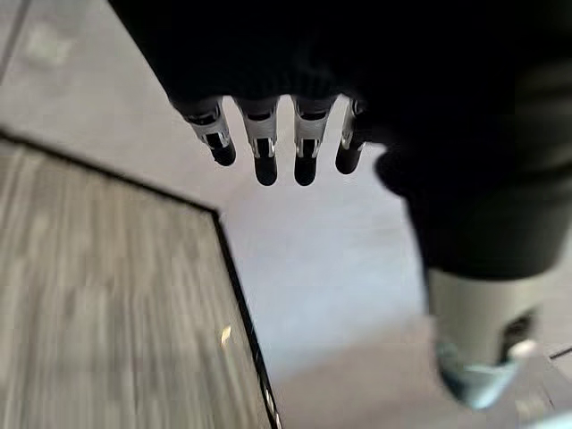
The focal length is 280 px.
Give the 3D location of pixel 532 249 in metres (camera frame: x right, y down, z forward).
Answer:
(0.082, 0.006, 0.096)

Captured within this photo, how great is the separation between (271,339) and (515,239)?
0.877 meters

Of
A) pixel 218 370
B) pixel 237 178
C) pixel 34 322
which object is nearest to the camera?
pixel 34 322

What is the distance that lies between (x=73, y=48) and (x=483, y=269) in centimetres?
97.4

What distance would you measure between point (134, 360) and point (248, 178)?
2.450 ft

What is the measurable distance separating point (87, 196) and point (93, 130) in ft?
0.687

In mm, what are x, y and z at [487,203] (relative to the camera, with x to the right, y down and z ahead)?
(43, -6, 62)

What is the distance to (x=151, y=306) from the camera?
82.1 centimetres

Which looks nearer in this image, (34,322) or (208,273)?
(34,322)

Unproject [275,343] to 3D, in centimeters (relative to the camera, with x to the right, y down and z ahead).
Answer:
(-5.5, 35.2, 87.8)

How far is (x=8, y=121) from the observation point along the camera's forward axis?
2.498 feet

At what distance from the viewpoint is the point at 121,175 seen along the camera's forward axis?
101.2 cm

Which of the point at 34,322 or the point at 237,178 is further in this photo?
the point at 237,178

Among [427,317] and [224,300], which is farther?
[224,300]

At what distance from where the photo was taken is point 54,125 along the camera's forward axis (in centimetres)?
81.3

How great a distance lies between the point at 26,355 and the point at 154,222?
53.3 cm

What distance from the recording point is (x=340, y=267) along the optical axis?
2.767ft

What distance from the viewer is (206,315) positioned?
916mm

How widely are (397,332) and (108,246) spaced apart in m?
0.864

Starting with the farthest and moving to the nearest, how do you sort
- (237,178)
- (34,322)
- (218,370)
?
(237,178) → (218,370) → (34,322)

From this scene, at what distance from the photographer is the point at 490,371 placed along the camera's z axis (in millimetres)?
163

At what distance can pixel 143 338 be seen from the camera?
0.756 meters

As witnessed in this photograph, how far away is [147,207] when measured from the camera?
103.4 centimetres
